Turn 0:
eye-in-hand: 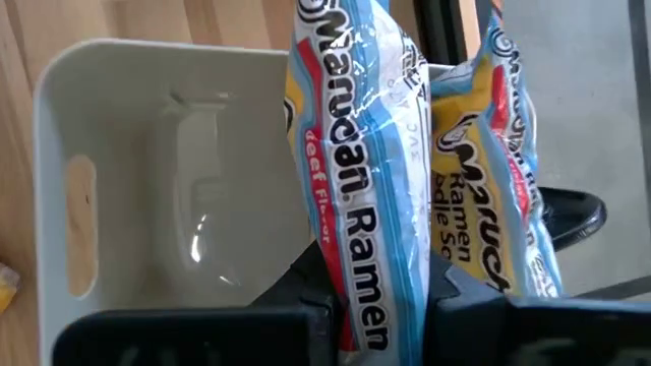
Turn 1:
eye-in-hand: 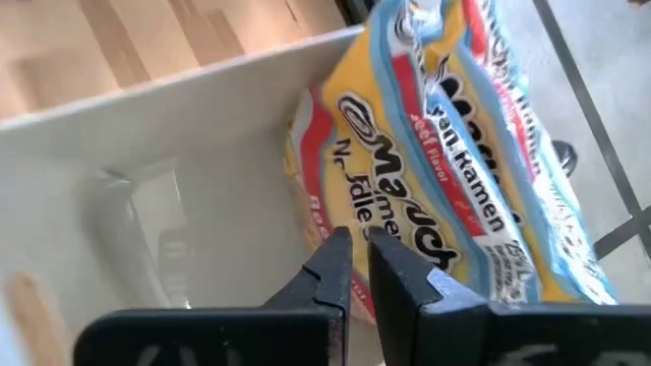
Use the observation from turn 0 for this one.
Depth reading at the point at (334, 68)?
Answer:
2.6 inches
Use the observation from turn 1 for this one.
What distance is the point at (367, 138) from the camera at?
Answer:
4.6 inches
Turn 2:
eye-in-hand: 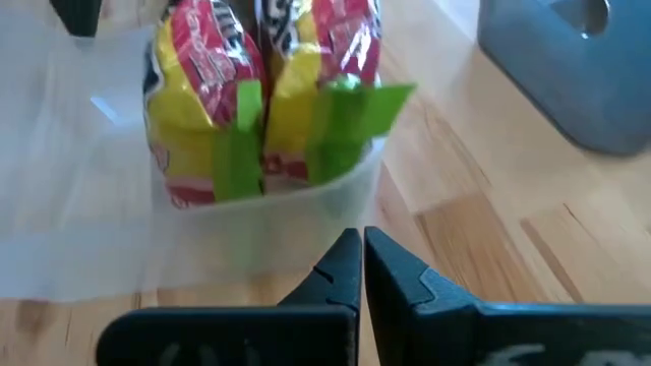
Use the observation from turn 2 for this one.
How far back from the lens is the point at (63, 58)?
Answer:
11.1 inches
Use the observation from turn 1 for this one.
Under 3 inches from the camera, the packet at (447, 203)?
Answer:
no
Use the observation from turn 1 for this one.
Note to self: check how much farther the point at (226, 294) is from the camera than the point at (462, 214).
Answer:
3.0 inches
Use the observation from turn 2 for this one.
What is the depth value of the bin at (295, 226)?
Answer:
6.7 inches
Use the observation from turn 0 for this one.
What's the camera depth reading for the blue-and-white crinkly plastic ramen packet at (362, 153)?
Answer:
2.5 inches
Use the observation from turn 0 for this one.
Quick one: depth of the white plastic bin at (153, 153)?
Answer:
7.2 inches
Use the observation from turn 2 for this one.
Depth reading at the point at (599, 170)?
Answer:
6.3 inches
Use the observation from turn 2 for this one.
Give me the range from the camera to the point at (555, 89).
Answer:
6.5 inches
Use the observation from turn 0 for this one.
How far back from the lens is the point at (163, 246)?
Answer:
7.6 inches
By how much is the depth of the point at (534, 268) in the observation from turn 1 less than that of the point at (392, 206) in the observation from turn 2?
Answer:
2.4 inches
